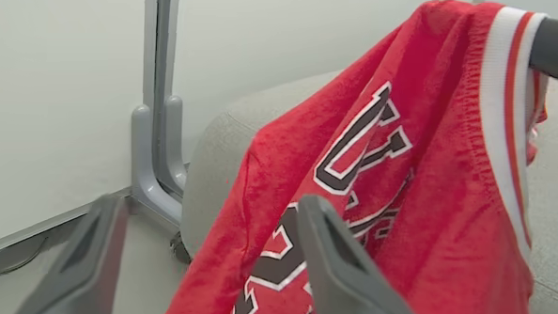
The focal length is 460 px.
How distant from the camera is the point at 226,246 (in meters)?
0.272

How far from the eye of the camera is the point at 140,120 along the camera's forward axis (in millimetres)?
799

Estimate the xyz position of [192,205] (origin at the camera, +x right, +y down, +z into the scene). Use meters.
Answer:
(-0.123, 0.068, 0.639)

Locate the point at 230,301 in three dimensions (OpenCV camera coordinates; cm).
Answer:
(-2.9, 8.6, 26.9)

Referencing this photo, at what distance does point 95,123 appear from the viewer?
72.7cm

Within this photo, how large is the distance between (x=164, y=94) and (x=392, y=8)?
830 mm

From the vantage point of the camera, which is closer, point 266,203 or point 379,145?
point 379,145

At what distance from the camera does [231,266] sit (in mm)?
270

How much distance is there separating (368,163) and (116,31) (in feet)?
1.905

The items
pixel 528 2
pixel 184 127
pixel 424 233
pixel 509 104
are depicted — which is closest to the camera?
pixel 509 104

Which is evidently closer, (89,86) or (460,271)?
(460,271)

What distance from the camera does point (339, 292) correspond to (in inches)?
2.93

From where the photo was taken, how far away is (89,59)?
674 mm

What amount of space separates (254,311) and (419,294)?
8.1 cm

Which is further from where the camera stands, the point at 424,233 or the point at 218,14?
the point at 218,14

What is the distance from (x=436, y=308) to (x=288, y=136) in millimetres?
113

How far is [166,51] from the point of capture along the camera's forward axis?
2.592 feet

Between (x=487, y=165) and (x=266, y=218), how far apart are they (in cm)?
11.5

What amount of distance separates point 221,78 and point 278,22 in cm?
18.8

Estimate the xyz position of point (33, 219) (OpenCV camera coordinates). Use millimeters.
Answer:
(-396, 100, 698)

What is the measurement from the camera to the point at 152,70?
30.76 inches

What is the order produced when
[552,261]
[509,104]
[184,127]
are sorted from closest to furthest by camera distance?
[509,104] < [552,261] < [184,127]

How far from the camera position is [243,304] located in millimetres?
240
